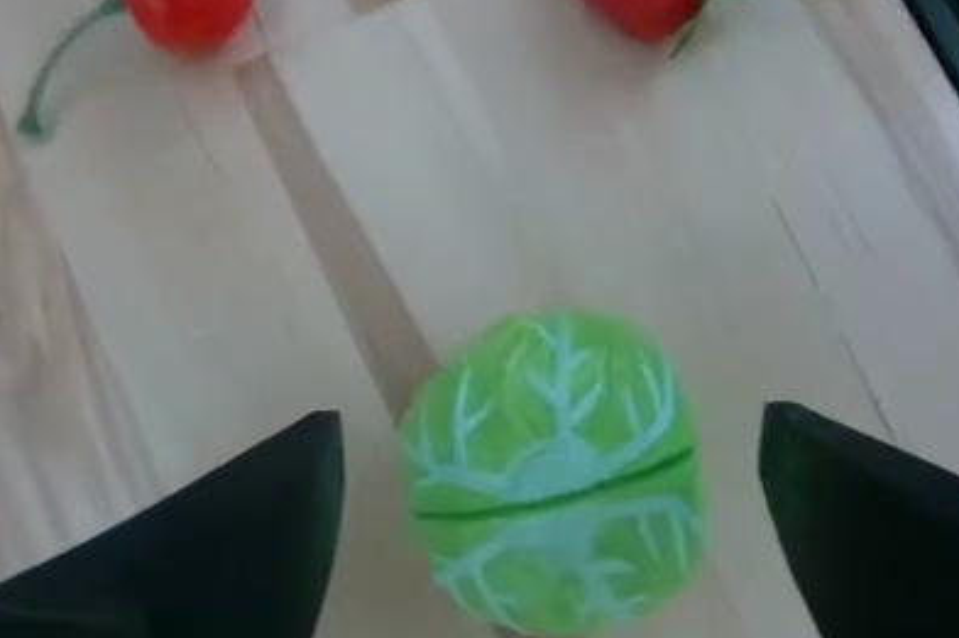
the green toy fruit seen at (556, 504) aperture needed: 4.4cm
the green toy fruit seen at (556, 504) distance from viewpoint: 11.4cm
